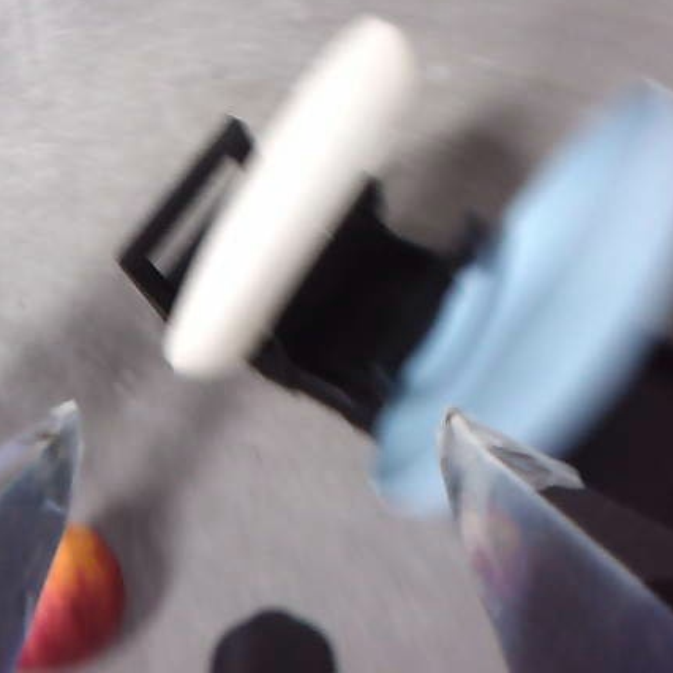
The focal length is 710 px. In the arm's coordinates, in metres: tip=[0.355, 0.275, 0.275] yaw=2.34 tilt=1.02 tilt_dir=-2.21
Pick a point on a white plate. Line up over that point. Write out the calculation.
White plate: pixel (289, 191)
Going straight down, the gripper lands at: (387, 661)
Offset right in the picture ≈ -0.008 m
Offset up in the picture ≈ 0.131 m
Picture right, in the arm's axes = (cos(yaw), sin(yaw)) = (cos(2.34), sin(2.34)) = (-0.696, 0.718)
Picture up, in the arm's axes = (-sin(yaw), cos(yaw)) = (-0.718, -0.696)
Move = offset right × picture right + offset up × picture up = -0.008 × (-0.696, 0.718) + 0.131 × (-0.718, -0.696) = (-0.088, -0.097) m
New position = tip + move = (0.355, 0.275) + (-0.088, -0.097) = (0.267, 0.178) m
Distance to move = √((-0.088)² + (-0.097)²) = 0.131 m
Lined up before moving (within 0.02 m)? 0.131 ≥ 0.02, so no
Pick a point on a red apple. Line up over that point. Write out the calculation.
Red apple: pixel (78, 602)
Going straight down, the gripper lands at: (387, 661)
Offset right in the picture ≈ -0.138 m
Offset up in the picture ≈ 0.021 m
Picture right, in the arm's axes = (cos(yaw), sin(yaw)) = (cos(2.34), sin(2.34)) = (-0.696, 0.718)
Picture up, in the arm's axes = (-sin(yaw), cos(yaw)) = (-0.718, -0.696)
Move = offset right × picture right + offset up × picture up = -0.138 × (-0.696, 0.718) + 0.021 × (-0.718, -0.696) = (0.081, -0.114) m
New position = tip + move = (0.355, 0.275) + (0.081, -0.114) = (0.436, 0.161) m
Distance to move = √(0.081² + (-0.114)²) = 0.140 m
Lined up before moving (within 0.02 m)? 0.140 ≥ 0.02, so no
